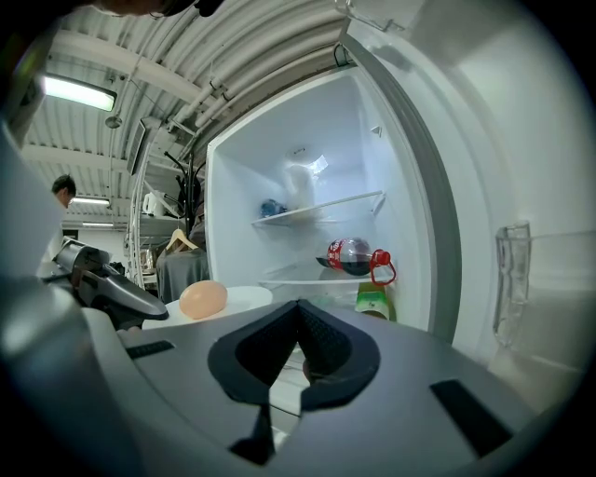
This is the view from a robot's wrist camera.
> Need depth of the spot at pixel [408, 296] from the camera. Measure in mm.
About 203 mm.
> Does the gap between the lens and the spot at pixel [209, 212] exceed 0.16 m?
yep
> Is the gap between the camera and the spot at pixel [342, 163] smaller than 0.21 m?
nope
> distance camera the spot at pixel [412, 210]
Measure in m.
It's roughly 0.154 m from the lens.
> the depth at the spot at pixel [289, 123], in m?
0.304 m from the camera.
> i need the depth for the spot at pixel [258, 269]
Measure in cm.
It's 46.1 cm away.
